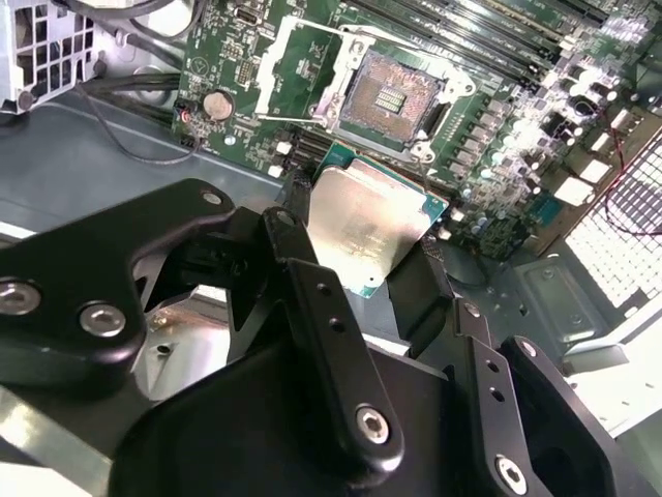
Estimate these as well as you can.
Picture the camera frozen in place: which way must the coin battery move to reach the horizontal centre of the image?
a. right b. left
a
Quick one: the coin battery wider than 3.3 centimeters?
a. No b. Yes
a
If the cpu cover at (297, 60) marks the destination, how far should the coin battery at (215, 103) travel left/right, up/down and forward/back as the camera sees it?
a. 5.9 centimeters to the right / 2.5 centimeters up / 1.3 centimeters back b. 5.9 centimeters to the right / 2.5 centimeters down / 1.3 centimeters back c. 5.9 centimeters to the left / 2.5 centimeters down / 1.3 centimeters back d. 5.9 centimeters to the left / 2.5 centimeters up / 1.3 centimeters back
a
